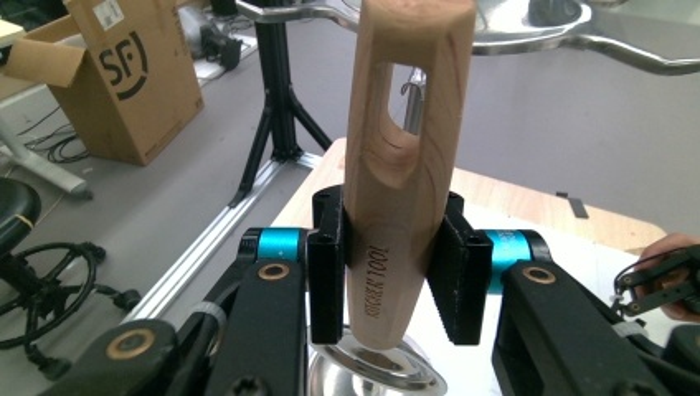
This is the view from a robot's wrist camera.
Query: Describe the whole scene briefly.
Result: A black gripper with teal parts holds a light wooden handle marked "KITCHEN TOOL" above a shiny metal object on a table. A person's hand is partly visible at the right edge. Behind are a grey floor, a cardboard box, a black stand and the wheeled base of a chair.
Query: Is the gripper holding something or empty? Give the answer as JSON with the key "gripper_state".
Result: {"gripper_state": "holding something"}
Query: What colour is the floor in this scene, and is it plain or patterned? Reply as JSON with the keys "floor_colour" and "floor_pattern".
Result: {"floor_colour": "grey", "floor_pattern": "plain"}
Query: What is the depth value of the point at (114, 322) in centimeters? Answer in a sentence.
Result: From where the picture was taken, the point at (114, 322) is about 105.2 cm away.
